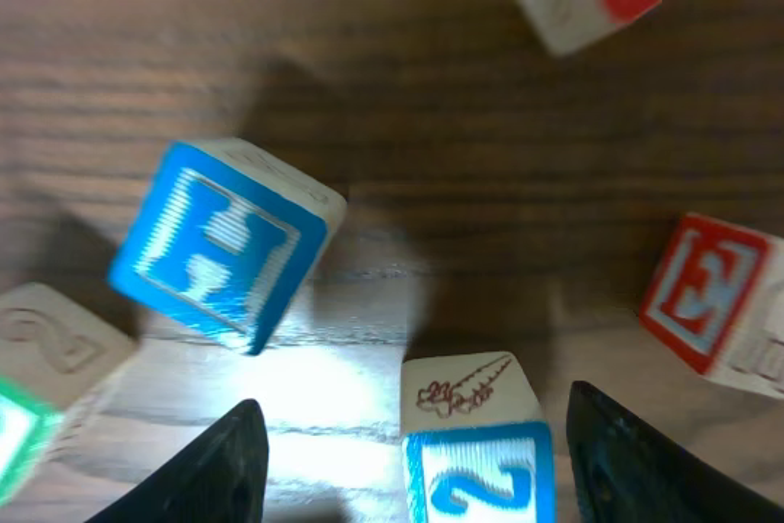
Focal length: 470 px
Report the horizontal and vertical correction that brings the gripper in line with the pale picture cube at [479, 464].
Answer: 1.6 cm to the right; 0.5 cm down
